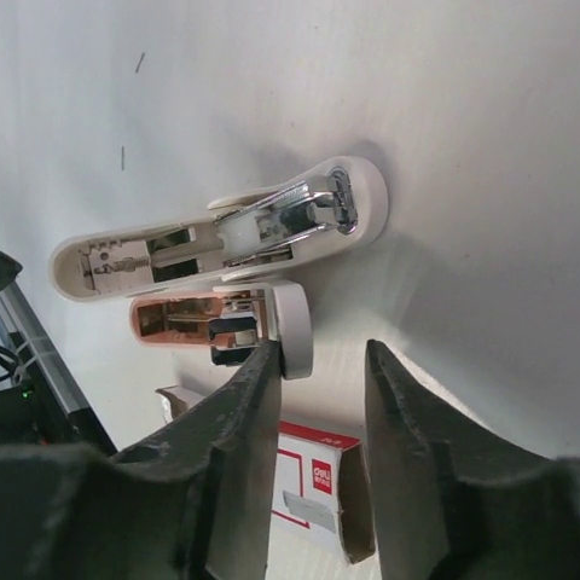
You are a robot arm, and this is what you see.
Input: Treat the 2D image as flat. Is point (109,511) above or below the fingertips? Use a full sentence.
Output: In the 2D image, point (109,511) is below the fingertips.
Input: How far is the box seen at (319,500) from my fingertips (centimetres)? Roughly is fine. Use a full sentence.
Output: The distance from the fingertips to the box seen at (319,500) is 6 cm.
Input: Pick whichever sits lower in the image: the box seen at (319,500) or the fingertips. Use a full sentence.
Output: In the image, the box seen at (319,500) appears lower than the fingertips.
